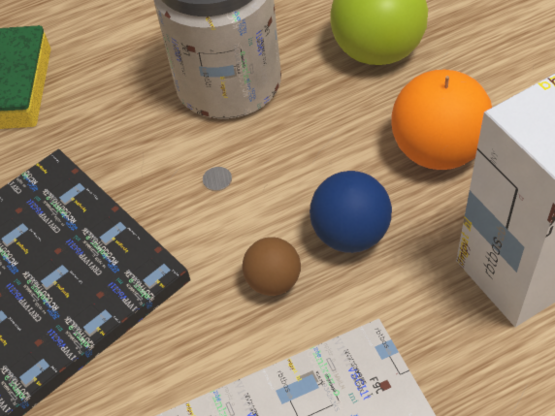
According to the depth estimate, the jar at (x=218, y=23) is 60cm from the camera.
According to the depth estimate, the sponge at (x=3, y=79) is 69cm from the camera.
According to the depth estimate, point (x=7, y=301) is 58cm from the camera.
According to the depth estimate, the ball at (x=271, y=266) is 56cm from the camera.
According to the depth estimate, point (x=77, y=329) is 56cm from the camera.
